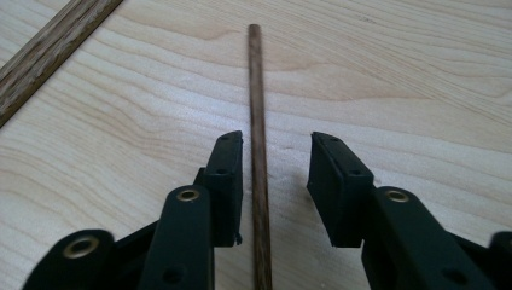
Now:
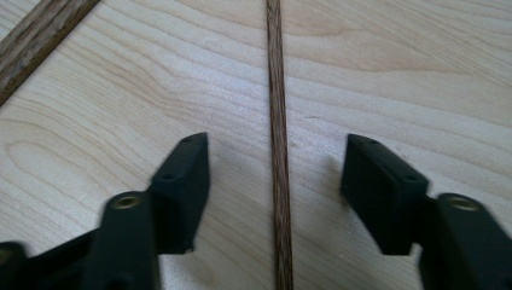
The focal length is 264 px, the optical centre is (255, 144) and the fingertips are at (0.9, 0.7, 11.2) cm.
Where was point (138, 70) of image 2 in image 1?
[115, 112]
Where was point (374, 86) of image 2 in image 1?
[343, 114]
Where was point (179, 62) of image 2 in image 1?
[156, 102]
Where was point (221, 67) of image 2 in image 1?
[197, 104]
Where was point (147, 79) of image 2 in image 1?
[125, 119]
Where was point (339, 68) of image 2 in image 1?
[310, 99]
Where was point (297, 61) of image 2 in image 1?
[269, 94]
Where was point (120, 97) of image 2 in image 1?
[97, 139]
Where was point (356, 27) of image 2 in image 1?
[323, 60]
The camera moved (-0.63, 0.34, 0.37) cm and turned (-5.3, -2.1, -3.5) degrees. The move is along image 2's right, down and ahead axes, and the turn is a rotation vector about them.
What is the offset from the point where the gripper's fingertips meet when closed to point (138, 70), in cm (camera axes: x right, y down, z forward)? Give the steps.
Same point in image 1: (115, 112)
Lens distortion: small, but the point shifts too little to triangulate reliably
Depth ~ 12.5 cm
Right of the camera = (x - centre x) * depth / focal length = (138 - 255) * 12.5 / 264 = -5.5 cm
Down from the camera = (y - centre y) * depth / focal length = (70 - 144) * 12.5 / 264 = -3.5 cm
From the fingertips = (right, down, depth) - fingertips = (-5.5, -3.5, 12.5) - (0.9, 0.7, 11.2) = (-6.4, -4.2, 1.3) cm
Between the fingers? no
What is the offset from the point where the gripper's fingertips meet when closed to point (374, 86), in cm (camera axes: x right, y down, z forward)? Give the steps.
Same point in image 1: (343, 114)
Lens distortion: small
Corrected for the turn = (343, 114) rotated by (5.3, 2.1, 3.5) degrees = (358, 94)
Shift in x = 358 - 374 = -16 px
Pixels from centre = 358 - 255 = 103 px
Depth = (focal length * move right - pixels from centre * move ahead) / shift = (264 * (-0.63) - 103 * 0.37) / (-16) = (-166.32 - 38.11) / (-16) = -204.43 / (-16) = 12.8 cm
Right of the camera = (x - centre x) * depth / focal length = (374 - 255) * 12.8 / 264 = 5.8 cm
Down from the camera = (y - centre y) * depth / focal length = (86 - 144) * 12.8 / 264 = -2.8 cm
From the fingertips = (right, down, depth) - fingertips = (5.8, -2.8, 12.8) - (0.9, 0.7, 11.2) = (4.9, -3.5, 1.6) cm
Between the fingers? no
